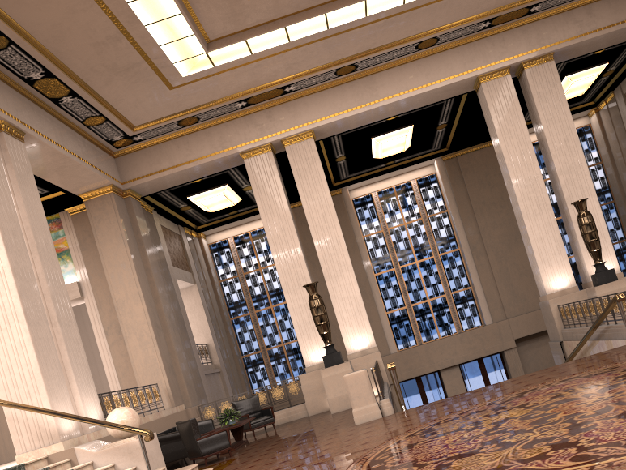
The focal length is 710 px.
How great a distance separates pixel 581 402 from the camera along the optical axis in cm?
679

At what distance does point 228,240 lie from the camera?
24.5 metres

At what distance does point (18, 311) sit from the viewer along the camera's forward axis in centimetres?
1053

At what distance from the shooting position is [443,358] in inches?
878

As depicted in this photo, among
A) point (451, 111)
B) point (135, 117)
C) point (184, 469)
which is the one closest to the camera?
point (184, 469)

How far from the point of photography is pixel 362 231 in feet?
79.3

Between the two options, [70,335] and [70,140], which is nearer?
[70,335]

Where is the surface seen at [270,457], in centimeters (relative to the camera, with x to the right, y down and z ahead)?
(-63, 322, 1007)

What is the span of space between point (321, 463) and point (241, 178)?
12.9 metres

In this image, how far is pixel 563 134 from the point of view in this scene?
655 inches

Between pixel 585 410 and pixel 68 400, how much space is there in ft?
25.7

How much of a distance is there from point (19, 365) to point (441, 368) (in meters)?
14.7

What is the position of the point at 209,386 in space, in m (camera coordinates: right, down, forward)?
(-2.89, 4.22, 19.61)

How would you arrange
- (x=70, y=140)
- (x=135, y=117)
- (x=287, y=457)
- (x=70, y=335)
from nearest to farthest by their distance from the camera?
(x=287, y=457) → (x=70, y=335) → (x=70, y=140) → (x=135, y=117)

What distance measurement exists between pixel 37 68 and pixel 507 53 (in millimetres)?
10058

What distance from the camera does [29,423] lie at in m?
10.3

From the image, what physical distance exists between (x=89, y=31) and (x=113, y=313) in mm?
7093

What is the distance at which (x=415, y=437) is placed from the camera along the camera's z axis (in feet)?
25.7

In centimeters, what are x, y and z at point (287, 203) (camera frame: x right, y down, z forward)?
(-60, -71, 1701)

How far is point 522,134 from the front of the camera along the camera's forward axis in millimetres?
16700

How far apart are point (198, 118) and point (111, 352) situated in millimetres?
5811

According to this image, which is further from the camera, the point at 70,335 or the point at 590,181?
the point at 590,181

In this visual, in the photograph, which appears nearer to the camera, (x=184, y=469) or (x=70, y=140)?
(x=184, y=469)
